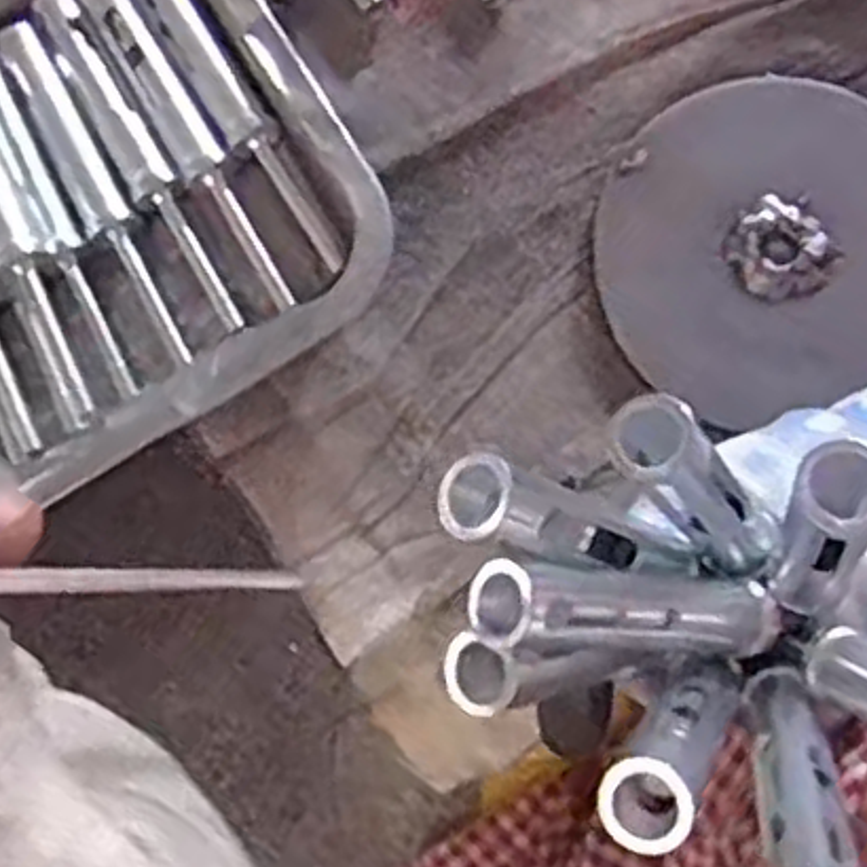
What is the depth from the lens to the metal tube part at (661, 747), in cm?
26.0
